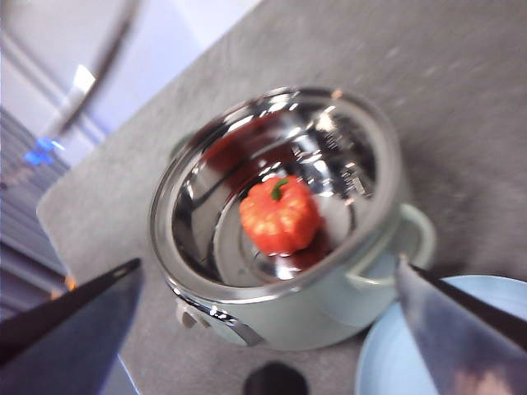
Operator: In this wrist-cam shot, is the pumpkin right of the fingers? Answer yes or no.
Robot: yes
Operator: How much does the wrist need to advance for the fingertips to be even with the pumpkin?
Robot: 20.2 cm
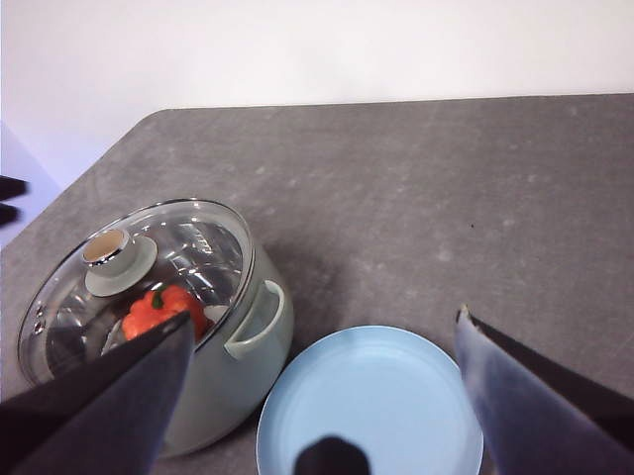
Operator: In this wrist-cam shot, is the light-blue plate at (372, 406) right of the fingers? Answer yes or no.
Robot: yes
Operator: How much does the wrist need to advance for the fingertips to be even with the light-blue plate at (372, 406)?
Robot: 22.3 cm
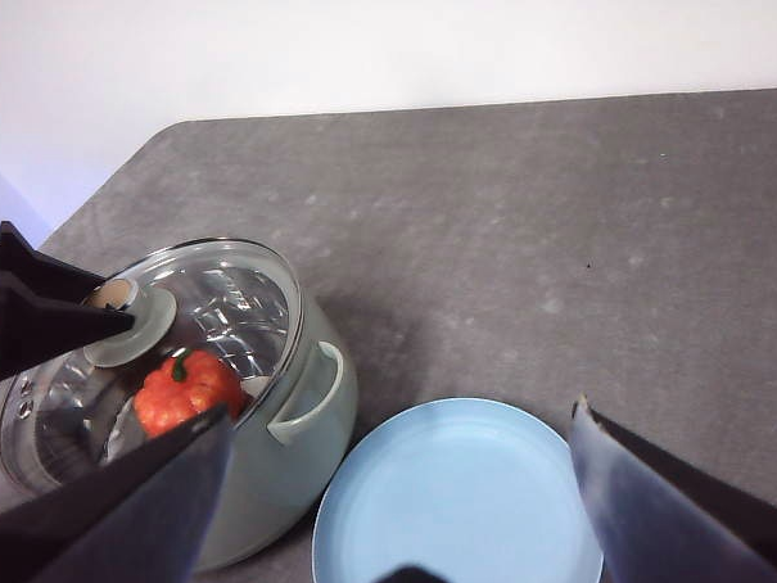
Operator: In this wrist-cam shot, is the pumpkin right of the fingers? Answer yes or no.
Robot: no
Operator: How much does the wrist need to advance for the fingertips to be even with the pumpkin?
Robot: 27.5 cm
